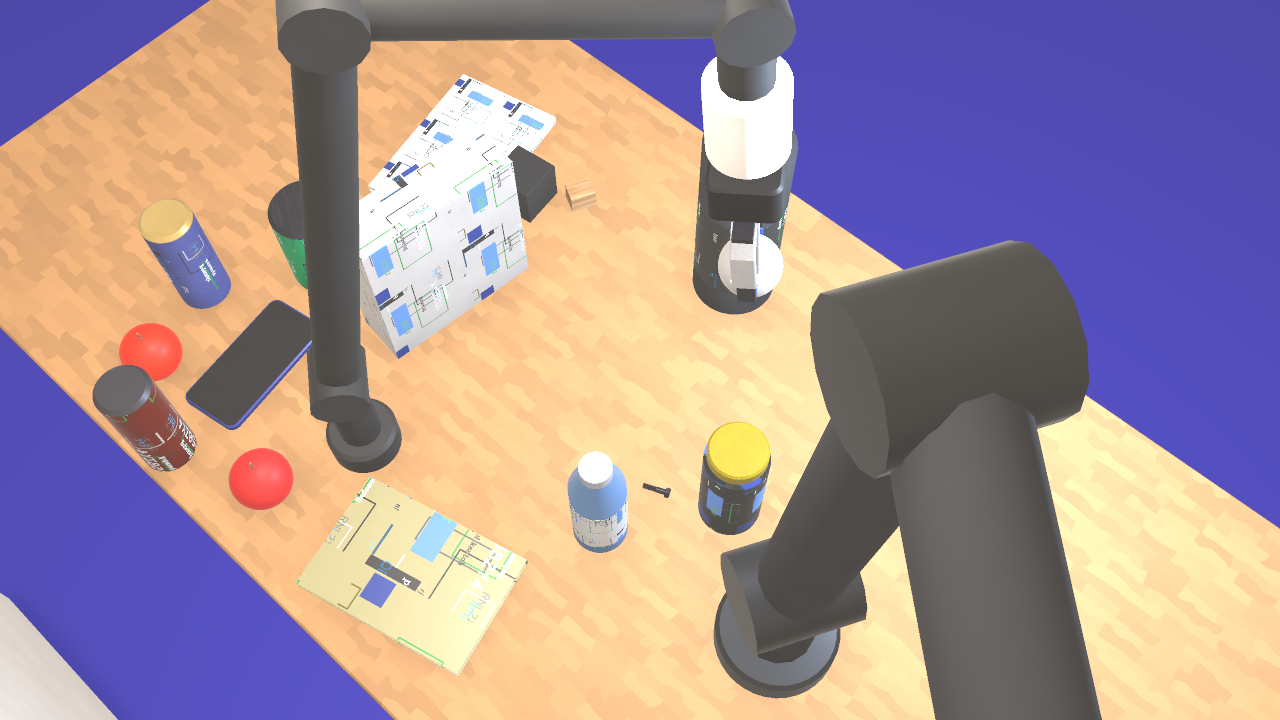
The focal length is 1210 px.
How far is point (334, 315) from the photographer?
966 millimetres

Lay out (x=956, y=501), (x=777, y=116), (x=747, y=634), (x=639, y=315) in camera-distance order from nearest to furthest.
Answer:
(x=956, y=501) < (x=777, y=116) < (x=747, y=634) < (x=639, y=315)

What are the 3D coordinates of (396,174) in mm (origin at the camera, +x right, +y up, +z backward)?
(-275, 209, -1365)

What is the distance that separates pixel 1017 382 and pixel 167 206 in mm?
937

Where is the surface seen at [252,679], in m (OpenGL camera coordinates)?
(-0.604, -0.498, -1.884)

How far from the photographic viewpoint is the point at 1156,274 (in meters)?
2.236

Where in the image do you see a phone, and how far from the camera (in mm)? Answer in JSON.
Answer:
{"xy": [252, 365], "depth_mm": 1250}

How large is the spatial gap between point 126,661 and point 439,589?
1015 mm

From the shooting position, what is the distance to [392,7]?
2.312 feet

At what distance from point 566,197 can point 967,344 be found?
35.31 inches

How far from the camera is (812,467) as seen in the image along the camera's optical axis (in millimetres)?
706

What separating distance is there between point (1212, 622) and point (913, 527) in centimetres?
76.0

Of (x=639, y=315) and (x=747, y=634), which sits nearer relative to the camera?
(x=747, y=634)

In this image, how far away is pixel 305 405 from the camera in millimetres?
1238

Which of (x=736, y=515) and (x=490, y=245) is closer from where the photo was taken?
(x=736, y=515)

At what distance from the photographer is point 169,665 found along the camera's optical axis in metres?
1.895

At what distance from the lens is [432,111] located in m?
1.408

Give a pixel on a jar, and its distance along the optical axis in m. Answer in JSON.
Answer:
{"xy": [733, 478], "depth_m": 1.050}

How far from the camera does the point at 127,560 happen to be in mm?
1977
